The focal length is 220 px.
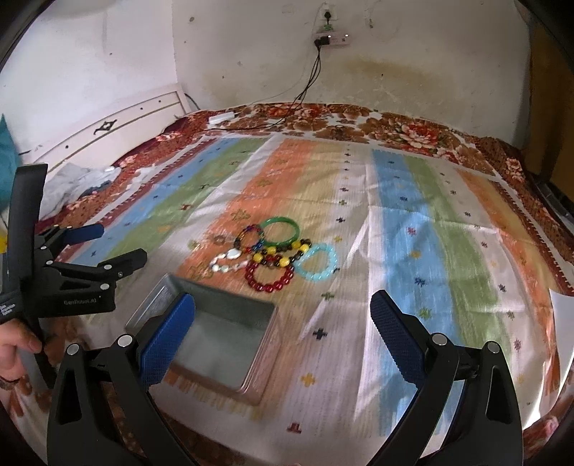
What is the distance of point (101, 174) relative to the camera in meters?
0.614

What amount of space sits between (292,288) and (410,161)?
0.621m

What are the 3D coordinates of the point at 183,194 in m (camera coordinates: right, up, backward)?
(-0.252, 0.099, -0.498)

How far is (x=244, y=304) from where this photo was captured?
20.9cm

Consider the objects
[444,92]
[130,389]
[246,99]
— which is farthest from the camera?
[246,99]

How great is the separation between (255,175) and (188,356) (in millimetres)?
460

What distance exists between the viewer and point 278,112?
99.7 centimetres

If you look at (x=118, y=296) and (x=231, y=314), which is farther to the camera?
(x=118, y=296)

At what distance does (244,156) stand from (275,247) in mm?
422

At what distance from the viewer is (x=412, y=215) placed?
0.399 meters

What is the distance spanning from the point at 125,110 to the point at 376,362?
4.441 ft

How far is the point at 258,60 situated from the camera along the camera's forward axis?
2.944 feet

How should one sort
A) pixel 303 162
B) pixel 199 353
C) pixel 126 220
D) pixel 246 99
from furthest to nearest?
pixel 246 99 → pixel 303 162 → pixel 126 220 → pixel 199 353

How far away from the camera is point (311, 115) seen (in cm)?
94.6

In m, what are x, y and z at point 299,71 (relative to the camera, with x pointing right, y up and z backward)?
(0.065, 0.827, -0.889)

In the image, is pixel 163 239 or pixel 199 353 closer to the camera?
pixel 199 353

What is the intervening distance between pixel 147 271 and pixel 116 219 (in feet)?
0.832

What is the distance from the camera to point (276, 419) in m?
0.156

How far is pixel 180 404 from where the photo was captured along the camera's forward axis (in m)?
0.165

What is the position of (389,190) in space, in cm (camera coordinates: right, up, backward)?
(24.7, 10.7, -48.0)

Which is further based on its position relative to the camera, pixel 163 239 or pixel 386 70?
pixel 386 70

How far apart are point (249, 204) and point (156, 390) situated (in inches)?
14.82

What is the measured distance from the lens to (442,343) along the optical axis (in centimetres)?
6.0
